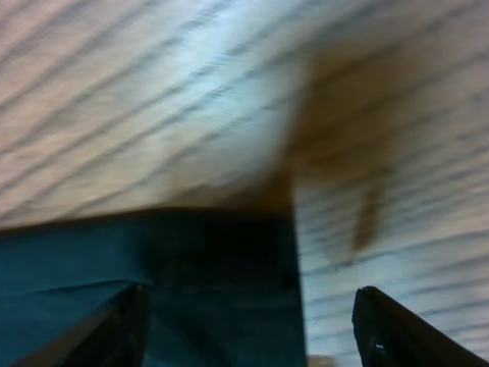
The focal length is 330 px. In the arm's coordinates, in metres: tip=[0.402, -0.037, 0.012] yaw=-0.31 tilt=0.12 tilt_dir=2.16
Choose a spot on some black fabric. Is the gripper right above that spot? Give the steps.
Black fabric: pixel (21, 281)
Where the gripper would land: (255, 267)
Error right in the picture: about -0.091 m
Error up in the picture: about -0.014 m
Picture right, in the arm's axes = (cos(yaw), sin(yaw)) = (cos(-0.31), sin(-0.31)) = (0.952, -0.305)
Picture up, in the arm's axes = (-sin(yaw), cos(yaw)) = (0.305, 0.952)
Move = error right * picture right + error up * picture up = -0.091 * (0.952, -0.305) + (-0.014) * (0.305, 0.952) = (-0.091, 0.014) m
Goal = tip + move = (0.402, -0.037) + (-0.091, 0.014) = (0.311, -0.023) m
Length of the move = sqrt((-0.091)^2 + 0.014^2) = 0.092 m
Lined up (within 0.02 m)? 0.092 >= 0.02, so no
